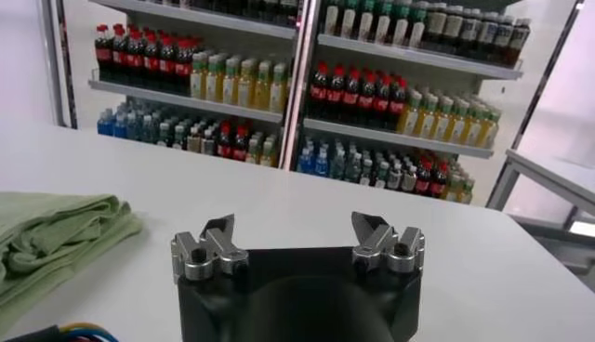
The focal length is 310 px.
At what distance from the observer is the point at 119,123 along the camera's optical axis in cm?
145.5

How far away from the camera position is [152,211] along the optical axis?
1.363 ft

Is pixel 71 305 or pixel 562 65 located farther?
pixel 562 65

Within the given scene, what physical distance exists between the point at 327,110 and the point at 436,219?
0.953 metres

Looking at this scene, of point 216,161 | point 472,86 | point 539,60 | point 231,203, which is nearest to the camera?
point 231,203

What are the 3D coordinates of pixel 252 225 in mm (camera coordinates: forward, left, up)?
(427, 67, -70)

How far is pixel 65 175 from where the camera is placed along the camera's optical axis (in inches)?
18.25

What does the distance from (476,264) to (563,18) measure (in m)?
1.292

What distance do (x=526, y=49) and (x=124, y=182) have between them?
1622 millimetres

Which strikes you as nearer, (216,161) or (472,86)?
(216,161)

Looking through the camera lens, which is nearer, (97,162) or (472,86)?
(97,162)

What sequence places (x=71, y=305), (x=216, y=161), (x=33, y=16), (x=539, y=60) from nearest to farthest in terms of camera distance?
(x=71, y=305)
(x=216, y=161)
(x=539, y=60)
(x=33, y=16)

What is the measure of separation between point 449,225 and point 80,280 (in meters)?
0.518

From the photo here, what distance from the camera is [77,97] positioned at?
213.7cm

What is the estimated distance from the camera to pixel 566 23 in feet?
3.678

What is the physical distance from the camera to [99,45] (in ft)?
4.398

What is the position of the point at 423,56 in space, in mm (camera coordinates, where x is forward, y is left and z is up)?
(1272, -508, 491)

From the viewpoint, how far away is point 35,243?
29.1 cm

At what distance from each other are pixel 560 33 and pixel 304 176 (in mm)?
1268

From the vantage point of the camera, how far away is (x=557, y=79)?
184.2cm

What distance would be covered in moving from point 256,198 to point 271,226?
77 millimetres

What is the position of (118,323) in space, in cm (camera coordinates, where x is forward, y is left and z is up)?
(25.9, 15.5, -12.6)

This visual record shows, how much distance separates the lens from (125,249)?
0.340 metres
